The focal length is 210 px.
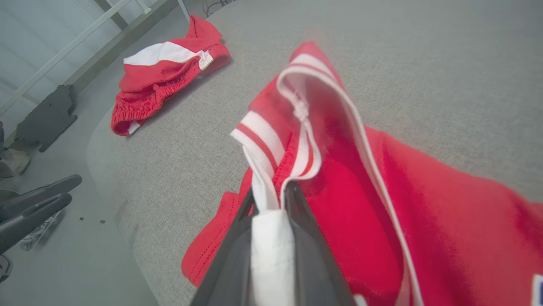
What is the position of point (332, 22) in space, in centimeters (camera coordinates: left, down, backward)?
(-8.3, -17.6, -27.9)

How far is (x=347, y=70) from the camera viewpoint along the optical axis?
213mm

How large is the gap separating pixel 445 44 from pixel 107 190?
16.64 inches

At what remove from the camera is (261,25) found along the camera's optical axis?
1.120ft

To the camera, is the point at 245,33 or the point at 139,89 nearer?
the point at 139,89

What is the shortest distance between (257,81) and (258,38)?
0.373 ft

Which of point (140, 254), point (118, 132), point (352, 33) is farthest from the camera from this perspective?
point (118, 132)

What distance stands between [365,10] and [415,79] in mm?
155

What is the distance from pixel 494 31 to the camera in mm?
187

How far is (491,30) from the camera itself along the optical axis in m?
0.189

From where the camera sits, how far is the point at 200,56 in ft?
0.922

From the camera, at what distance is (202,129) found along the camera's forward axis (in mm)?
241

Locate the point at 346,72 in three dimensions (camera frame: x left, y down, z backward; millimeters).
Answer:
(-77, -82, -212)

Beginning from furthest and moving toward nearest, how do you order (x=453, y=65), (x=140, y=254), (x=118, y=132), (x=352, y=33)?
1. (x=118, y=132)
2. (x=352, y=33)
3. (x=140, y=254)
4. (x=453, y=65)

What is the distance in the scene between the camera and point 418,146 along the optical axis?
147 mm

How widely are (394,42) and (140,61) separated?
0.329 m

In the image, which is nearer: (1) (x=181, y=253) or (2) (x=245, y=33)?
(1) (x=181, y=253)

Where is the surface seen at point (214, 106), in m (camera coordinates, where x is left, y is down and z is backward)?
(0.068, -0.057, -0.255)

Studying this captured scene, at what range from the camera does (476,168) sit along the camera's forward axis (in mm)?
129

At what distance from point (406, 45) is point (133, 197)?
1.113 ft

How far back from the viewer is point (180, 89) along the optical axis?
275 millimetres

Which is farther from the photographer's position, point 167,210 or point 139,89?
point 139,89

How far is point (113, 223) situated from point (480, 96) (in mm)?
382
